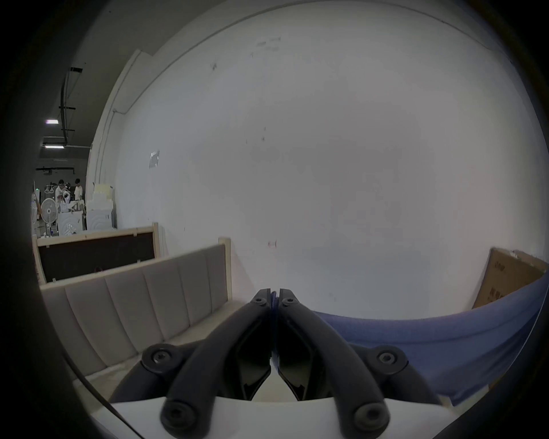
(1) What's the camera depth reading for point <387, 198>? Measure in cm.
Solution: 56.7 centimetres
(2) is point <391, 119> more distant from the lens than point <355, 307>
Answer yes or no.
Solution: no
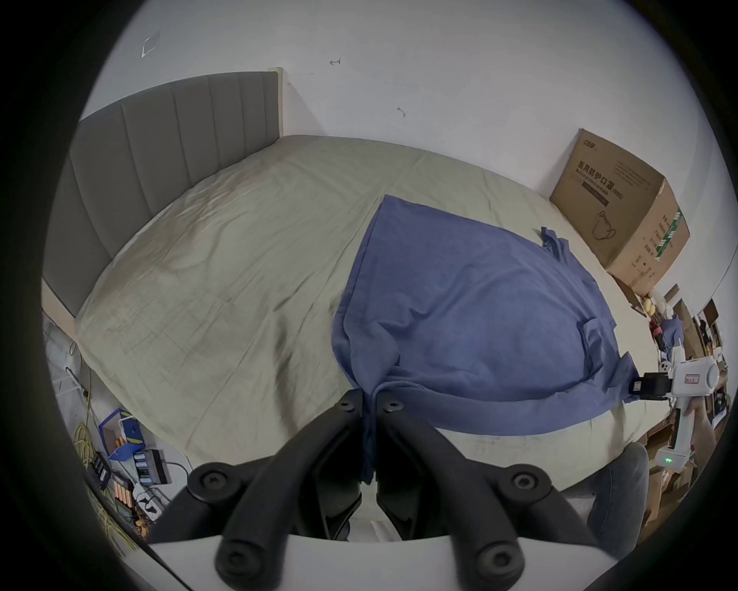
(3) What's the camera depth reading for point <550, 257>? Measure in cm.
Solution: 41.7 centimetres
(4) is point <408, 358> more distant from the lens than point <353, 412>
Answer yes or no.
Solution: yes
